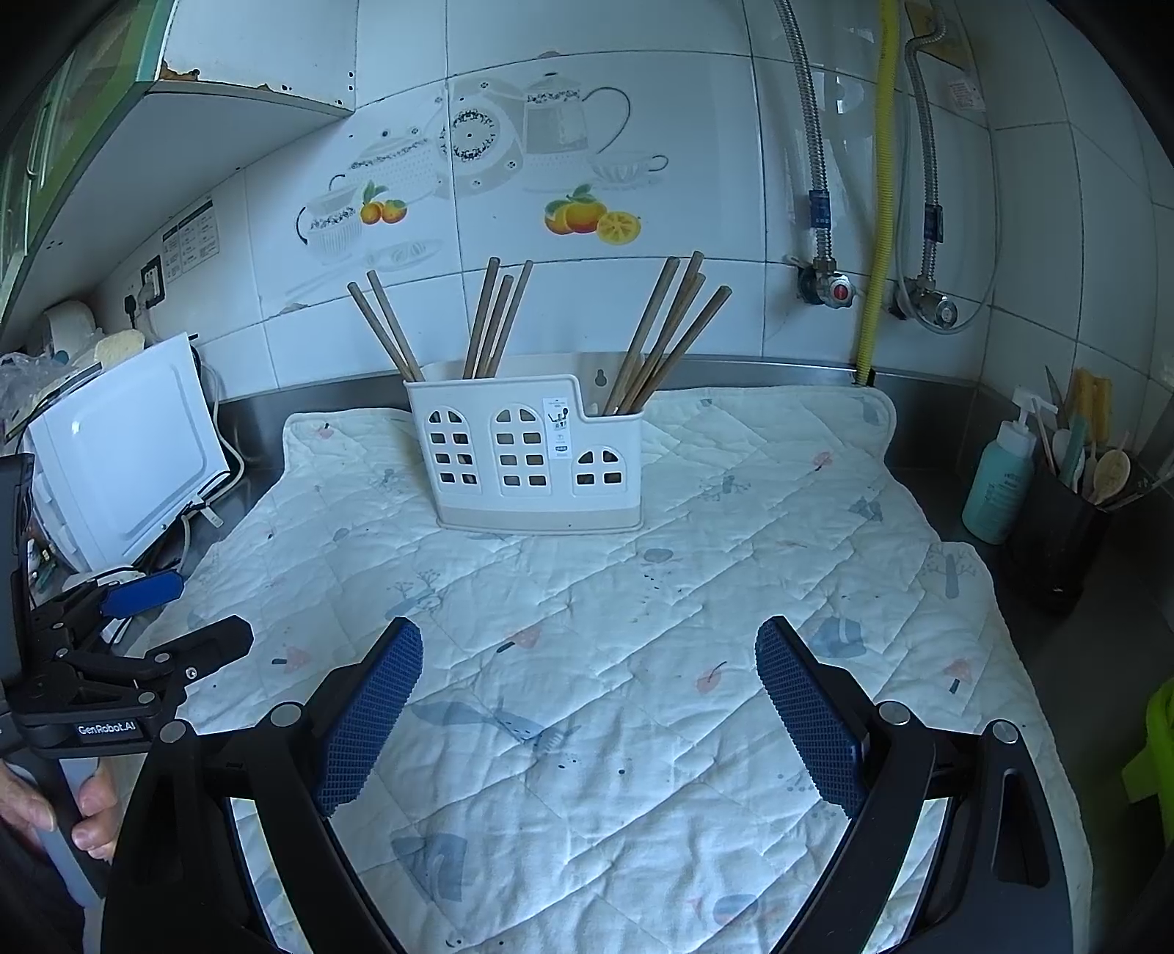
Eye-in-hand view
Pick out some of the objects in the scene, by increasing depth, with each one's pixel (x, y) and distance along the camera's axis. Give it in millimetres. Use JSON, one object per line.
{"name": "white quilted mat", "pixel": [589, 749], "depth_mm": 219}
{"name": "wooden chopstick", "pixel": [684, 301], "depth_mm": 262}
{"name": "metal valve", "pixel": [934, 308], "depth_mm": 325}
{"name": "metal valve", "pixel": [817, 285], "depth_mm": 364}

